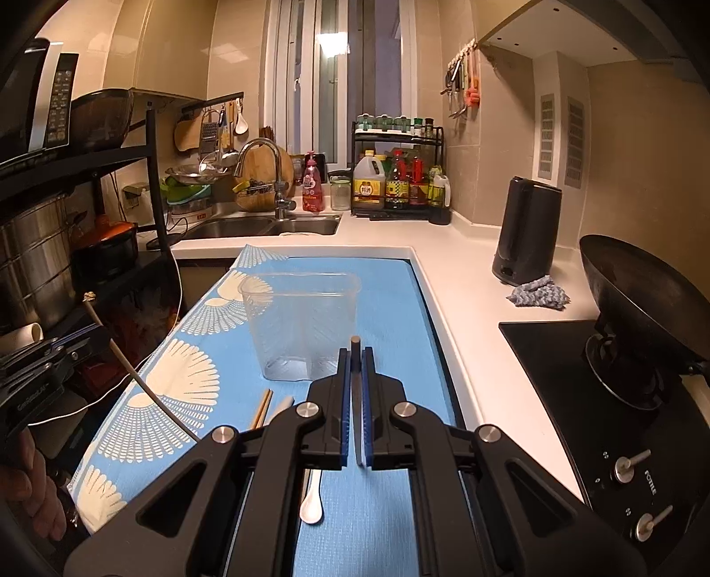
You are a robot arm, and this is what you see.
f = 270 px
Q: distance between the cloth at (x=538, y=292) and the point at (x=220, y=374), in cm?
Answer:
Somewhere around 62.0 cm.
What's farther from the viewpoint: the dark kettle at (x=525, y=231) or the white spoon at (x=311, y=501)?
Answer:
The dark kettle is further away.
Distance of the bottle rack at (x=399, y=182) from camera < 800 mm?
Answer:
no
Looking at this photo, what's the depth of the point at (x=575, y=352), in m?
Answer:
It's 0.335 m away.
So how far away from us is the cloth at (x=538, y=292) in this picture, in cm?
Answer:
Estimated at 47.4 cm.
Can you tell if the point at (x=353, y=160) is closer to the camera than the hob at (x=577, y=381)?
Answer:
no
